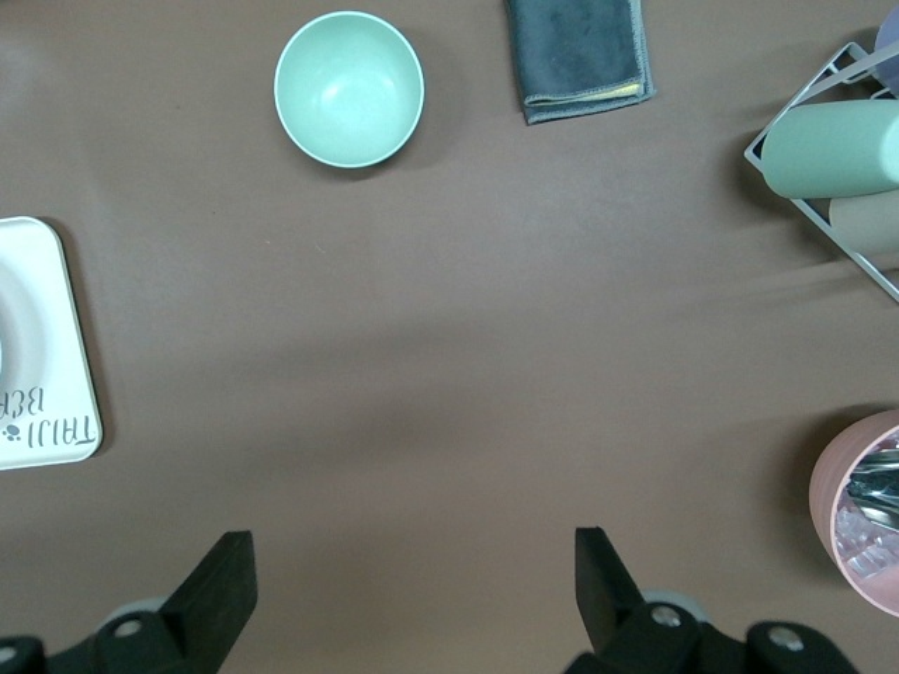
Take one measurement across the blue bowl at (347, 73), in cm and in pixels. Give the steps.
True size ~ 13.6 cm
Edges: (274, 89), (423, 89)
Size in pixels = 423 - 274 = 149 px
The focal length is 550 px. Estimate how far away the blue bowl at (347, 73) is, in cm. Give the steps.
Depth = focal length * true size / size in pixels = 550 * 13.6 / 149 = 50.2 cm
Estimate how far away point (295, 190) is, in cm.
54.9
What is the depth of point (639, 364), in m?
0.56
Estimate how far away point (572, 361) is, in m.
0.56
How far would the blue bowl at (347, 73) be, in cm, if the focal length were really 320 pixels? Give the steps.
Depth = focal length * true size / size in pixels = 320 * 13.6 / 149 = 29.2 cm
